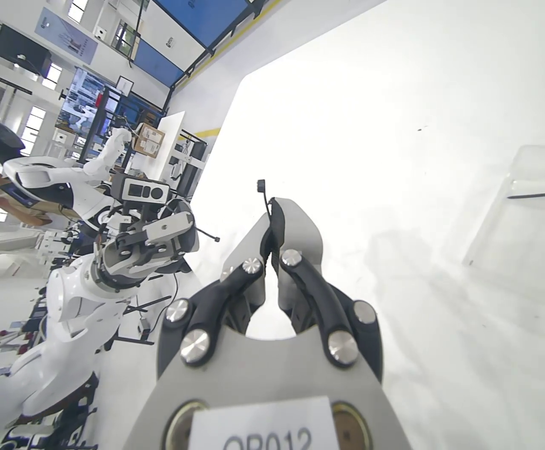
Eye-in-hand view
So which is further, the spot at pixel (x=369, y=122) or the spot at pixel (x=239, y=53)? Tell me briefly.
Probably the spot at pixel (x=239, y=53).

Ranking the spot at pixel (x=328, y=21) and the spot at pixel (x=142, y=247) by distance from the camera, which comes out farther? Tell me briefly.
The spot at pixel (x=328, y=21) is the farther one.

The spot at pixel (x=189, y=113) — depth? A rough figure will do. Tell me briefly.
329 centimeters, roughly.

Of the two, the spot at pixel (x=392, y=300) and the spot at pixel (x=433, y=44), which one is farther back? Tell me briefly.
I think the spot at pixel (x=433, y=44).

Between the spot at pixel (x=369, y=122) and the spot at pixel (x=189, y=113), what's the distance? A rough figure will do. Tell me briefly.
Estimated: 379 centimeters.

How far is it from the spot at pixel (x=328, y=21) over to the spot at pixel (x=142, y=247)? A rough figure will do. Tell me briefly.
Around 191 centimeters.

